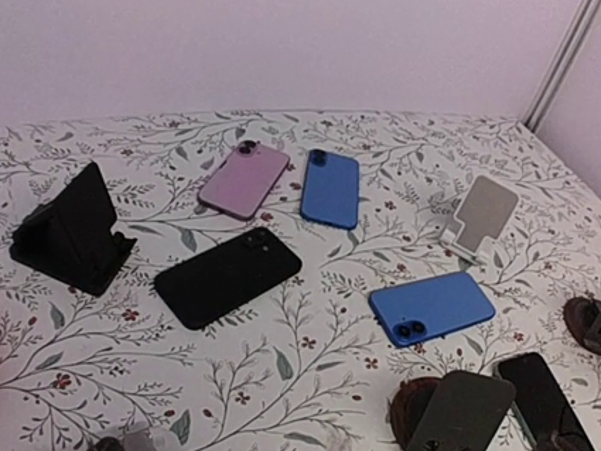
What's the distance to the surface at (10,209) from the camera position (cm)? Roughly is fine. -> 47 cm
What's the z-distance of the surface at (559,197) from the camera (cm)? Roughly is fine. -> 77 cm
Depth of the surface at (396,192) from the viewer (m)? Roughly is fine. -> 0.65 m
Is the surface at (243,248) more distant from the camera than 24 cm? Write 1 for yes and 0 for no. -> 1
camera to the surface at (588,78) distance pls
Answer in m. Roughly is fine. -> 0.84 m
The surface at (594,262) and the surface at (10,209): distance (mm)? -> 797 mm
